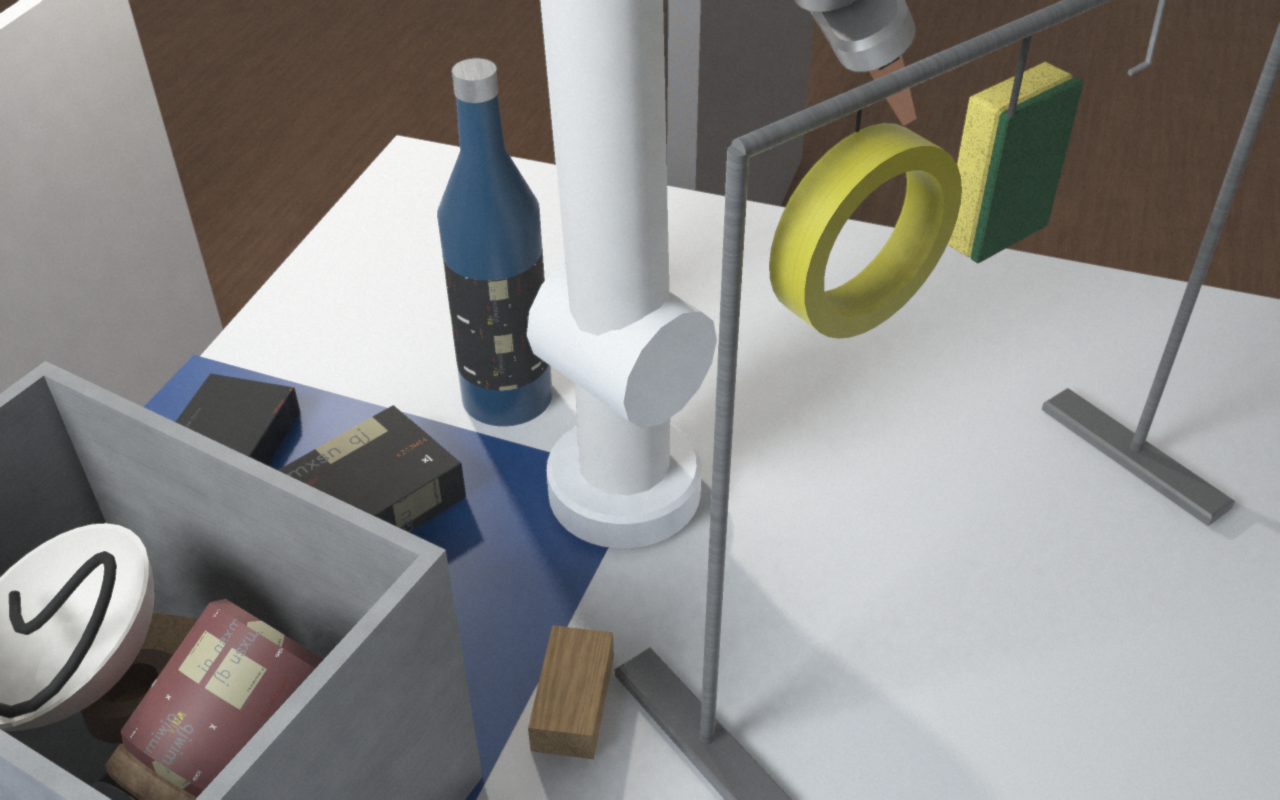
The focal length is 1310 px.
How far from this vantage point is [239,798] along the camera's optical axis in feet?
1.94

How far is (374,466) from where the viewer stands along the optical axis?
3.216 ft

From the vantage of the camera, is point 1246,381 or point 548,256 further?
point 548,256

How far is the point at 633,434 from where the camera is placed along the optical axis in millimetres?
921

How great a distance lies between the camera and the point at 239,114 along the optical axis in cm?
320.1

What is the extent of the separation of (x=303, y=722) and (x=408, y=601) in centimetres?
8.1

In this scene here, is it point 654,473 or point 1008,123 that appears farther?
point 654,473

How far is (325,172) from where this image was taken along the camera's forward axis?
3.01 metres

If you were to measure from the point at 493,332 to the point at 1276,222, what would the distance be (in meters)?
2.40

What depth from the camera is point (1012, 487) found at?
39.95 inches

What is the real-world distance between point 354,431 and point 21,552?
0.26 metres

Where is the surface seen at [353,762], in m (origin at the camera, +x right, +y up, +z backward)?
(-0.147, -0.187, -0.674)

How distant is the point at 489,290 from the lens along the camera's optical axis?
0.97 meters

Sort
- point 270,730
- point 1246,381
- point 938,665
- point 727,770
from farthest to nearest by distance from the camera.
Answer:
point 1246,381
point 938,665
point 727,770
point 270,730

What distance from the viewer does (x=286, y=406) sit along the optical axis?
1.05 metres

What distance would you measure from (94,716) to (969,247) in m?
0.54

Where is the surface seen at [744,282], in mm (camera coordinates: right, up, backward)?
(96, 108, -1205)
